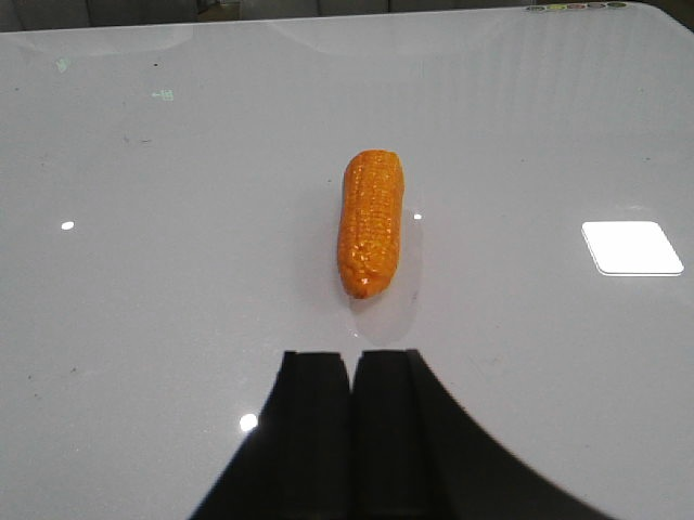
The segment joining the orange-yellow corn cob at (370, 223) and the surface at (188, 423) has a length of fifteen centimetres.
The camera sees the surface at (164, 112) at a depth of fifty-six centimetres.
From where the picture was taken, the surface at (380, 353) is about eleven centimetres away.
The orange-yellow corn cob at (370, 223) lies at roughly thirty-three centimetres from the camera.
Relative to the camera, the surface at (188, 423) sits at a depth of twenty-seven centimetres.
